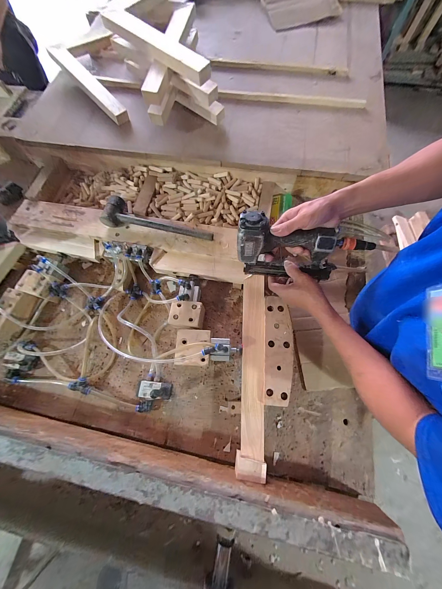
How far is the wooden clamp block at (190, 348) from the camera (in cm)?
47.9
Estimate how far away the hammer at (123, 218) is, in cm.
59.3
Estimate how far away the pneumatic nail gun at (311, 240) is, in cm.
45.0
